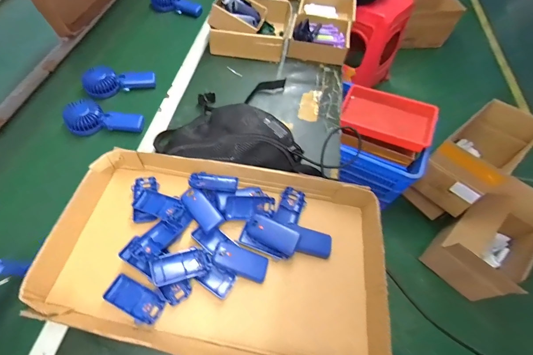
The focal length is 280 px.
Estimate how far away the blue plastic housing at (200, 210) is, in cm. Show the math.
Edge pixels: (185, 191), (217, 227)
Real size ≈ 8.8 cm
Apparent size = √((217 - 185)² + (227 - 191)²) = 48 px
Distance from the camera = focal length × real size / apparent size = 280 × 8.8 / 48 = 51.3 cm
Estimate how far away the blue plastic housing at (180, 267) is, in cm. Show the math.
Edge pixels: (150, 274), (209, 258)
Real size ≈ 9.8 cm
Apparent size = √((209 - 150)² + (274 - 258)²) = 61 px
Distance from the camera = focal length × real size / apparent size = 280 × 9.8 / 61 = 45.0 cm
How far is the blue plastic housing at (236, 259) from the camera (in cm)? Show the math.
Edge pixels: (215, 249), (265, 273)
Real size ≈ 9.3 cm
Apparent size = √((265 - 215)² + (273 - 249)²) = 55 px
Distance from the camera = focal length × real size / apparent size = 280 × 9.3 / 55 = 47.3 cm
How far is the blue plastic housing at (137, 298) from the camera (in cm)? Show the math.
Edge pixels: (111, 284), (159, 316)
Real size ≈ 9.1 cm
Apparent size = √((159 - 111)² + (316 - 284)²) = 58 px
Distance from the camera = focal length × real size / apparent size = 280 × 9.1 / 58 = 43.9 cm
